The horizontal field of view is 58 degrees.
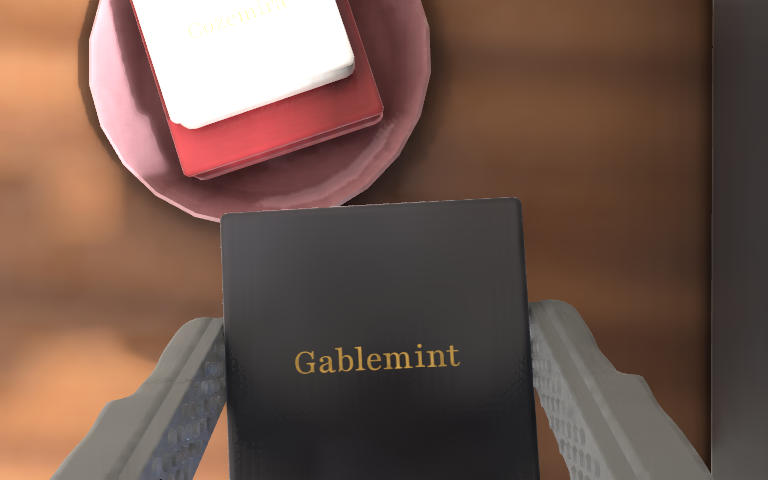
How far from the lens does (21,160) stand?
0.855 feet

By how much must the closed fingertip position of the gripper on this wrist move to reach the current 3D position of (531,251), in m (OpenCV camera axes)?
(0.056, -0.020, 0.088)

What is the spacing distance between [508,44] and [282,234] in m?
0.14

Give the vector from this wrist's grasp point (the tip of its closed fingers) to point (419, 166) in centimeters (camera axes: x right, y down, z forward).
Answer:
(1.5, -5.2, 9.1)

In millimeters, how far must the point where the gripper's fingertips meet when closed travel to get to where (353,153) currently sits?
103

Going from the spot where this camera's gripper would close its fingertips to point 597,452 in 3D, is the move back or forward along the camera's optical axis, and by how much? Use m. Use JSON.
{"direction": "back", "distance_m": 0.059}

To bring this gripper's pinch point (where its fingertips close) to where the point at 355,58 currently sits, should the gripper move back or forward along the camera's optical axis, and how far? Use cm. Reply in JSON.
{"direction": "forward", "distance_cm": 6.2}

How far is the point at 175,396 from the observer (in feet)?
0.43

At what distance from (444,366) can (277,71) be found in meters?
0.11

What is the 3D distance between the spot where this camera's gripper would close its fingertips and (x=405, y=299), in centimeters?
1.6

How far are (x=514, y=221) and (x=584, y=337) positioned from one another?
0.03 meters

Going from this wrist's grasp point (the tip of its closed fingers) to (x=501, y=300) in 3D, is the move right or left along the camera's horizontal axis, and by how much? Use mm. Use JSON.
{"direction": "right", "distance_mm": 28}

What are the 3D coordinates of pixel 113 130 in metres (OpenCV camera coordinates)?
(-0.094, -0.038, 0.241)

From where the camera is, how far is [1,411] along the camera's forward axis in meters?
0.25

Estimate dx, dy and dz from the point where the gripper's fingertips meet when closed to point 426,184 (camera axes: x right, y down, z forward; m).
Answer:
(0.017, -0.045, 0.090)

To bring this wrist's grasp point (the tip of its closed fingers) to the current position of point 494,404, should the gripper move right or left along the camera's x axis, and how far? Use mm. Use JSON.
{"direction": "right", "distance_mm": 26}

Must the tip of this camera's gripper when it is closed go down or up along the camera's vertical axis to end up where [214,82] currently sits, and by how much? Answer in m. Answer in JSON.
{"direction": "up", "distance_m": 0.073}

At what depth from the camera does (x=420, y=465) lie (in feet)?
0.51

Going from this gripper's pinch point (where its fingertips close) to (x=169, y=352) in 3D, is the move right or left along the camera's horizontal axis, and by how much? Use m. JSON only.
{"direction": "left", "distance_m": 0.044}

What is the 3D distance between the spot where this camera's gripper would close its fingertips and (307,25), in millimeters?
103
